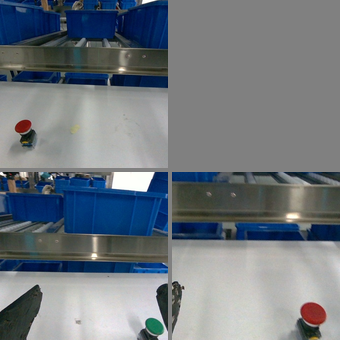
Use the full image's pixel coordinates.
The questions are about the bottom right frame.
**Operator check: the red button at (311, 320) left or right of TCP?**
right

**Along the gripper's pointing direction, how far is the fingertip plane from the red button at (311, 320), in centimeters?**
11.8

